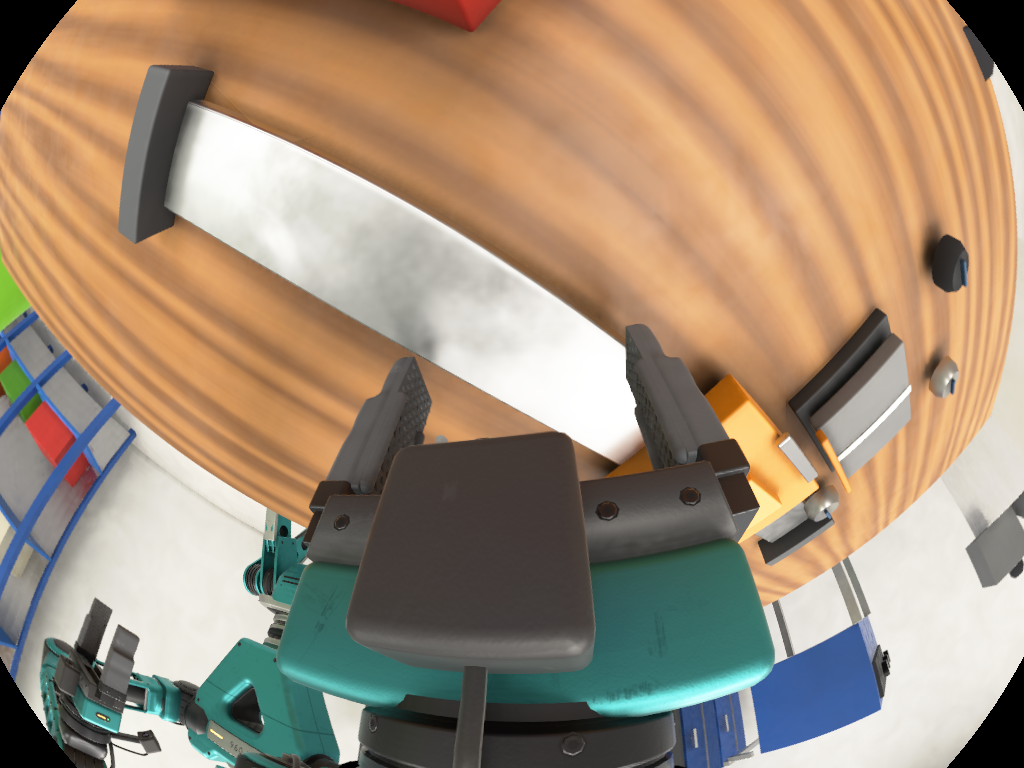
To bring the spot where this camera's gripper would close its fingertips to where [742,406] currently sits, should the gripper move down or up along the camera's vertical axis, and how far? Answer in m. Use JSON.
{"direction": "down", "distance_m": 0.020}

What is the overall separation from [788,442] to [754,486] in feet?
0.119

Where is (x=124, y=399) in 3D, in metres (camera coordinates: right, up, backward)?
(-0.448, -0.018, -0.223)

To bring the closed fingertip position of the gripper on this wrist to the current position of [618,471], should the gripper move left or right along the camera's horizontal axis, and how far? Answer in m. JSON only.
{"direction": "right", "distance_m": 0.065}

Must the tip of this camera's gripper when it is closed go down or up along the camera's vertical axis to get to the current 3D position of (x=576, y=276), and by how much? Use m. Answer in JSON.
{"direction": "up", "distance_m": 0.043}

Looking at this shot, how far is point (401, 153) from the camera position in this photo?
12.4cm

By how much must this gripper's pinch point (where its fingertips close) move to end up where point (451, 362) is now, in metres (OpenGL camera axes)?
(-0.035, 0.003, -0.016)

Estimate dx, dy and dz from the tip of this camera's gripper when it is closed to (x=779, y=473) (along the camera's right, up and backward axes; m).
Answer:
(0.183, -0.071, -0.031)

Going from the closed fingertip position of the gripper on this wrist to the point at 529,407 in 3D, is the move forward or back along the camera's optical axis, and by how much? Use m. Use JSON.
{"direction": "forward", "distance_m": 0.032}

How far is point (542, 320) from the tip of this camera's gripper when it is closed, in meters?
0.023

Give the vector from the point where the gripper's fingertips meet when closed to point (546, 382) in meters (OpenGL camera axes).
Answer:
(0.013, -0.007, -0.022)

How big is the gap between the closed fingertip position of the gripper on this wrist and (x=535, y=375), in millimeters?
21

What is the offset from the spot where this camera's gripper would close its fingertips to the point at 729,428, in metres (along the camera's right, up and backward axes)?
(0.113, -0.032, -0.005)

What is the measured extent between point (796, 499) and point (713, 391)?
0.519 feet

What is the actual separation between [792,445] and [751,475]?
0.033 m

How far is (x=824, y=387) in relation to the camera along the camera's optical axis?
0.578 feet

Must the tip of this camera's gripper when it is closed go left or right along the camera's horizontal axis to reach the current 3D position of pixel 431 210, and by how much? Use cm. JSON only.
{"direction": "left", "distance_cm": 3.9}

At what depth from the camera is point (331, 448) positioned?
0.777 ft

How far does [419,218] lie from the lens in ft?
0.430

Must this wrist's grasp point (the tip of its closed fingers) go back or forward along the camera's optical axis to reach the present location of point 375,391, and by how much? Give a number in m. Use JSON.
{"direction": "forward", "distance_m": 0.045}
